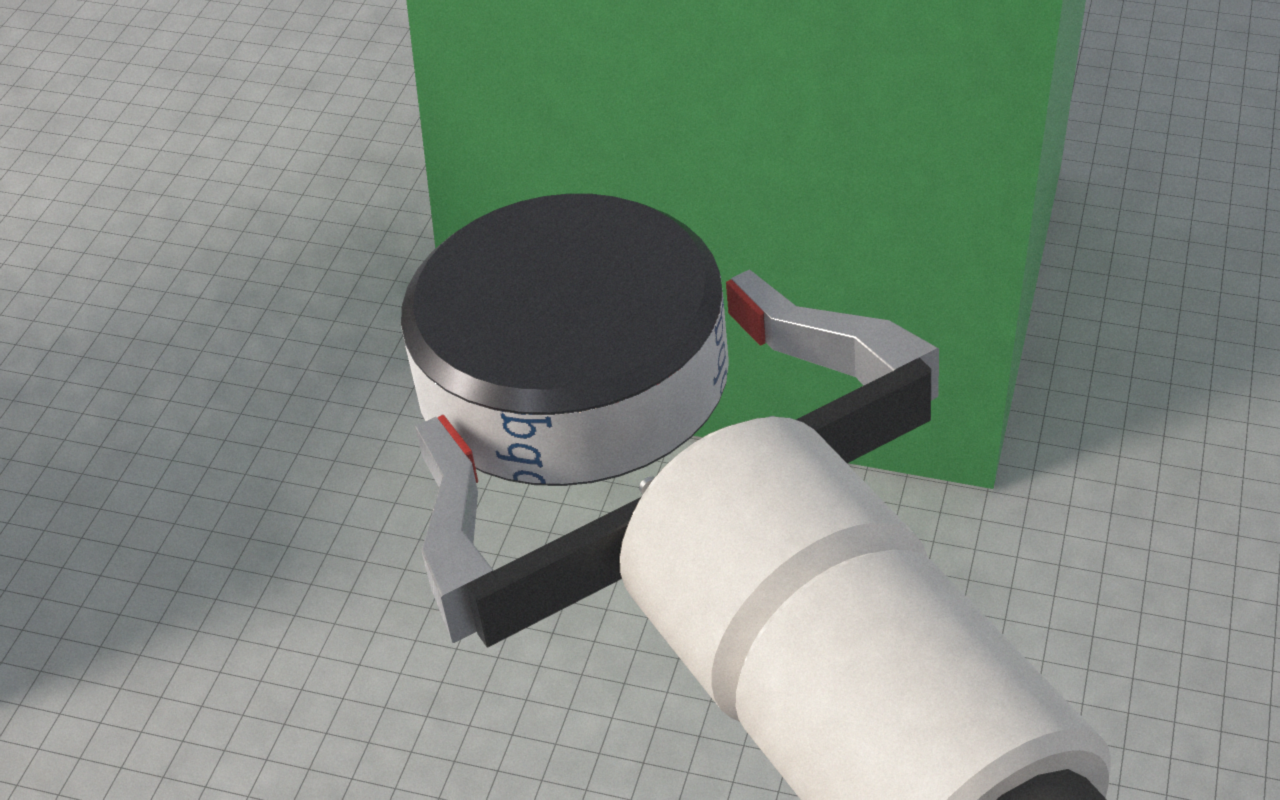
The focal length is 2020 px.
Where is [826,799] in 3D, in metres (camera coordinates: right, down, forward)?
(0.039, 0.084, 0.423)

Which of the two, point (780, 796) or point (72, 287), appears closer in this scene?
point (780, 796)

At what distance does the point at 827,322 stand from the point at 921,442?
1.020 meters

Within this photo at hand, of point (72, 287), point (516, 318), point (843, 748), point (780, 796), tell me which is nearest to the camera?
point (843, 748)

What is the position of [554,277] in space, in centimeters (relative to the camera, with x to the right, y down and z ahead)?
(-2.2, -3.2, 53.2)

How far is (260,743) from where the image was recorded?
1.389 m

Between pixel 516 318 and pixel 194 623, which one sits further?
pixel 194 623

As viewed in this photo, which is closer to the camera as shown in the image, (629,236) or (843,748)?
(843,748)

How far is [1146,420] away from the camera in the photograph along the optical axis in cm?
160.1

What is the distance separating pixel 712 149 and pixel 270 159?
2.040ft

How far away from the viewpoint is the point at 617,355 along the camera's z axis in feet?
1.669

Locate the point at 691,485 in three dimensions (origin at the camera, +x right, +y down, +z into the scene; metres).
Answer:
(0.012, 0.020, 0.462)

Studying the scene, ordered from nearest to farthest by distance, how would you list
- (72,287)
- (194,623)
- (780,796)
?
(780,796)
(194,623)
(72,287)

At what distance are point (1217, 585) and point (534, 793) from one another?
52.2 cm

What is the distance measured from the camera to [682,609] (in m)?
0.457

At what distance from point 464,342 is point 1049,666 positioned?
0.986 meters

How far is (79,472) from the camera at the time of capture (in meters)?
1.584

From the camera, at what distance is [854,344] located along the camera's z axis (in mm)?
522

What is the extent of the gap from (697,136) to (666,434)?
895 millimetres

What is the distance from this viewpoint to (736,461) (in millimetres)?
462

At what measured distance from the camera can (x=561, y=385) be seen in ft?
1.650

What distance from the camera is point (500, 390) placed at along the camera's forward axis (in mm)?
505

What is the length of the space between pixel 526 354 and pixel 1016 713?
165mm
